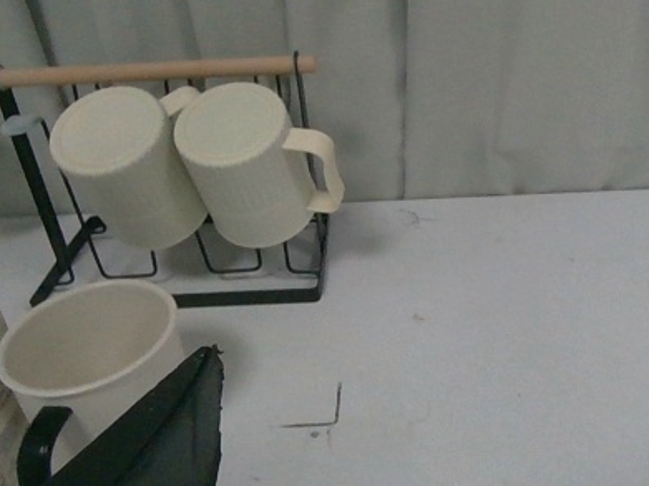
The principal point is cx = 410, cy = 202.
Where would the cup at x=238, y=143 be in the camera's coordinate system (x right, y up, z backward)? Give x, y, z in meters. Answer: (-0.109, 0.037, -0.419)
